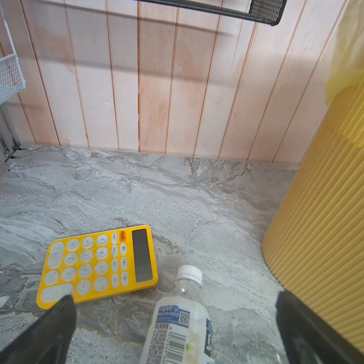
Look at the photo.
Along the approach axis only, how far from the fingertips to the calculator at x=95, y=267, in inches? about 4.8 inches
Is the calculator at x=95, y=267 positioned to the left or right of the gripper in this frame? left
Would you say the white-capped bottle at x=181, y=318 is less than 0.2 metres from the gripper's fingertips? yep
